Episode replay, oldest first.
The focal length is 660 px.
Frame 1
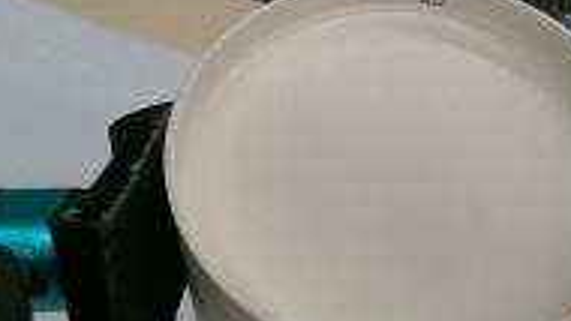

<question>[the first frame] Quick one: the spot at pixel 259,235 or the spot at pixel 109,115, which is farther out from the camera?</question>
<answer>The spot at pixel 109,115 is the farther one.</answer>
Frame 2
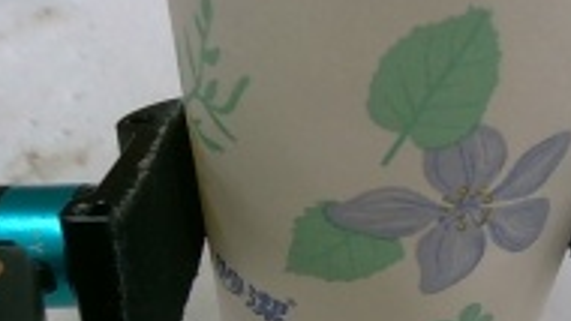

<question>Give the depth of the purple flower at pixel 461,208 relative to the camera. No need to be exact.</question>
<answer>75 millimetres or so.</answer>
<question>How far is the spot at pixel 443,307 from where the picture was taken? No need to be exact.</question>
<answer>I'd estimate 83 millimetres.</answer>
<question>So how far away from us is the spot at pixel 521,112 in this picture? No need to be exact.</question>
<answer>Approximately 68 millimetres.</answer>
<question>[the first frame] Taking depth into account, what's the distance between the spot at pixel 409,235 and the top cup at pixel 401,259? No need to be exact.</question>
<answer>Somewhere around 4 millimetres.</answer>
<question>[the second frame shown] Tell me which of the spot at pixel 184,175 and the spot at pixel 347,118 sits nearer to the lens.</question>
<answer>Going with the spot at pixel 347,118.</answer>
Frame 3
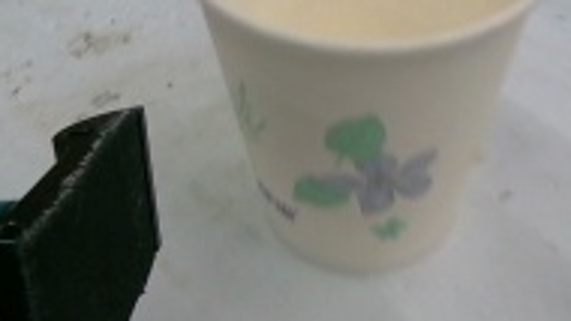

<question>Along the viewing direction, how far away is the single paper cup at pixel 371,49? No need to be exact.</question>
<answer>Maybe 99 millimetres.</answer>
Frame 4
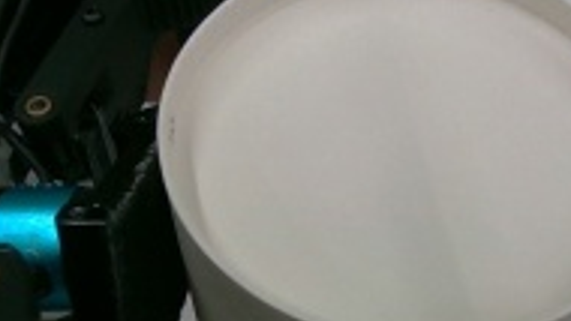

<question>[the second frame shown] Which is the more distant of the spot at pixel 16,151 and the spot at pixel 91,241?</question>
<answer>It's the spot at pixel 16,151.</answer>
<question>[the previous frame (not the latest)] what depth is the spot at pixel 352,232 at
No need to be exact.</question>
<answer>It's roughly 146 millimetres from the lens.</answer>
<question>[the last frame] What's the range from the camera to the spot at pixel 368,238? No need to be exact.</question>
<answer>The depth is 74 millimetres.</answer>
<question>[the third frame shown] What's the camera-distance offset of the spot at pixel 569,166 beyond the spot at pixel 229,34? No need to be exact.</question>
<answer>Approximately 69 millimetres.</answer>
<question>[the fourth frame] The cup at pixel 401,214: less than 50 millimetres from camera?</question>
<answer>Nope.</answer>
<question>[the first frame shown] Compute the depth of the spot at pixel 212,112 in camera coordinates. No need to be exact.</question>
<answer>Maybe 97 millimetres.</answer>
